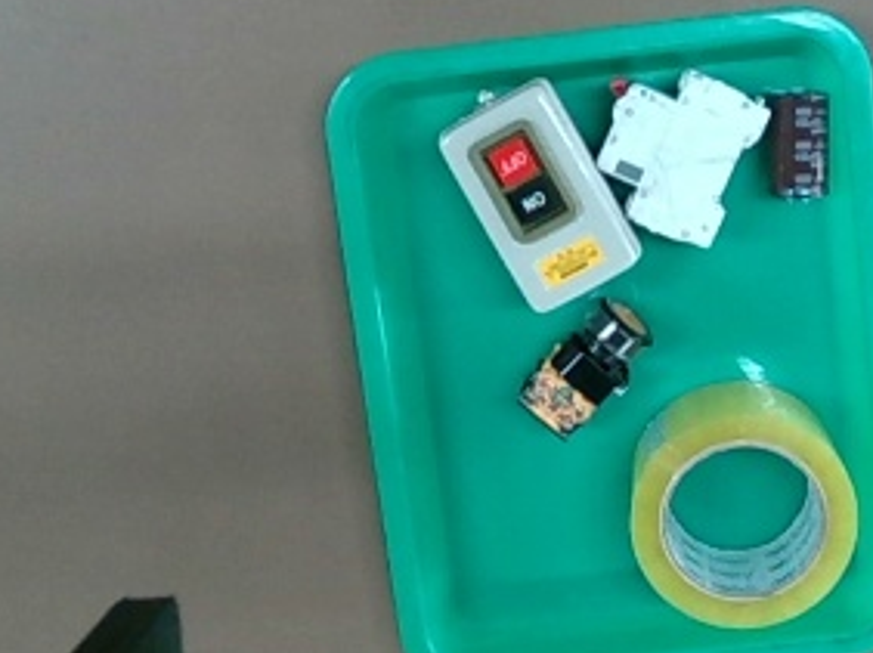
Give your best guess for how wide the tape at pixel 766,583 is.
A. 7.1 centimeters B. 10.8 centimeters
B.
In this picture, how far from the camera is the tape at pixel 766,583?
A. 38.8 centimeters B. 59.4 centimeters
B.
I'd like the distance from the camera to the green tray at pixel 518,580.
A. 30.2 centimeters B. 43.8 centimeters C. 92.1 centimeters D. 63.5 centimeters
D.
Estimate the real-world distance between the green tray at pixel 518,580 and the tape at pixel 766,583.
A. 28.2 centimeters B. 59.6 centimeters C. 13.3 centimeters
C.
